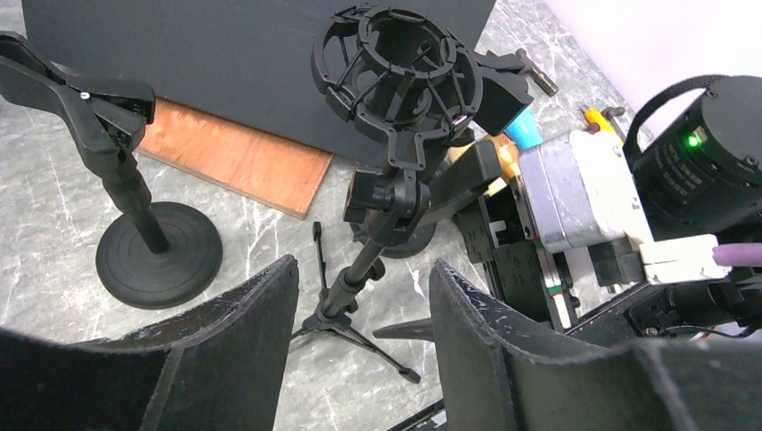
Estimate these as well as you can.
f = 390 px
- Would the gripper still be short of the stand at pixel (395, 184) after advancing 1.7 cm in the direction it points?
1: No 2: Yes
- 2
